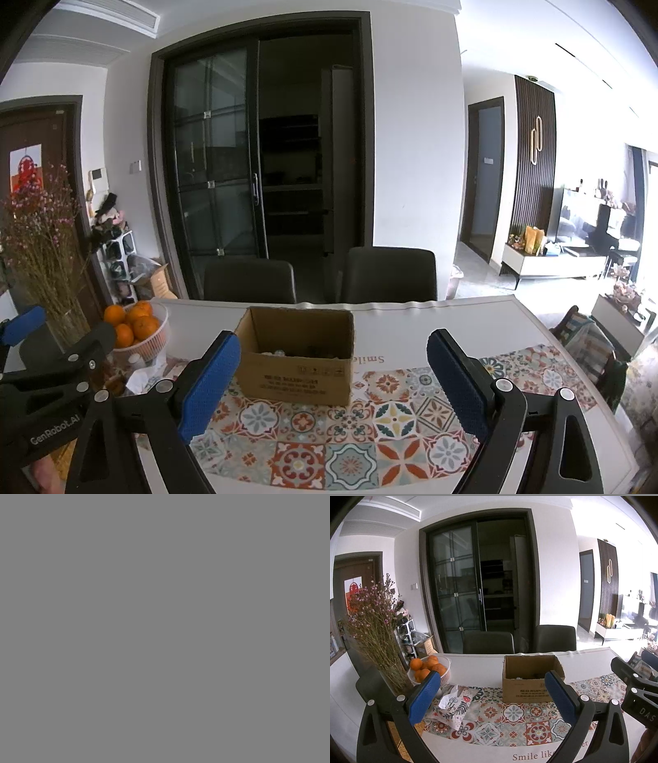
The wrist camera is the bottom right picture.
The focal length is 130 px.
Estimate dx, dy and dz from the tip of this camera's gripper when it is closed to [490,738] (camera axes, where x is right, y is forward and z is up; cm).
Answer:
(-0.8, 20.8, -32.7)

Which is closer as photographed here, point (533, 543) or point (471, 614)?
point (533, 543)

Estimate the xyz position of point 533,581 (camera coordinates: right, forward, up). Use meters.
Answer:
(0.519, 1.430, 0.686)

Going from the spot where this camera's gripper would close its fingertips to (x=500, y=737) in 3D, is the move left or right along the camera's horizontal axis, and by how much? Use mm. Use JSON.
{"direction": "right", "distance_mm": 28}

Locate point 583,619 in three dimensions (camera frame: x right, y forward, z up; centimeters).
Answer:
(279.8, 313.6, 51.2)

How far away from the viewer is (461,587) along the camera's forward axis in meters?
1.585

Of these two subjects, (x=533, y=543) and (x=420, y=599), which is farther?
(x=420, y=599)

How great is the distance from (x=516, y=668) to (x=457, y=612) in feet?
4.672

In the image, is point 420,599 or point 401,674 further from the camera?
point 420,599

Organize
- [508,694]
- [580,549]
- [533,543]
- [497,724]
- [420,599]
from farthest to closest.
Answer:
[580,549] → [420,599] → [533,543] → [508,694] → [497,724]

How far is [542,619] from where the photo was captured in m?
1.548

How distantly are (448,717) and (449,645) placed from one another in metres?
1.731

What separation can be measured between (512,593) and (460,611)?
78.7cm

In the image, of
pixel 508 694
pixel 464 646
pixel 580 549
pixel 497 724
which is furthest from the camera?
pixel 580 549

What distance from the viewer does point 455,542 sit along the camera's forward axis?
131.2 centimetres

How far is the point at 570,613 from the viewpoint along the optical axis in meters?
1.465

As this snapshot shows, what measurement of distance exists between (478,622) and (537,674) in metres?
1.338

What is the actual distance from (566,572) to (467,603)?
139.5 cm

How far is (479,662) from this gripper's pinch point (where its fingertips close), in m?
0.660

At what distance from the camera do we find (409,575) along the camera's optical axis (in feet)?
4.709

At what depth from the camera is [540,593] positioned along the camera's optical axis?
140.9 cm

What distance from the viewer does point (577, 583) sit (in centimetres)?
128.0

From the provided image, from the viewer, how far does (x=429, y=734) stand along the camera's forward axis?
1.085ft

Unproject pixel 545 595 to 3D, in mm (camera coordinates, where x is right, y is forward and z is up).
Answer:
(660, 1411, 501)

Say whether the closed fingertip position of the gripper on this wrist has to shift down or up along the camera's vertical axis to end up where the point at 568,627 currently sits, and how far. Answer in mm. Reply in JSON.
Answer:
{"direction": "up", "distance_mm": 101}

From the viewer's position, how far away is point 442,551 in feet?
4.516

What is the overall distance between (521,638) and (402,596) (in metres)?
2.050
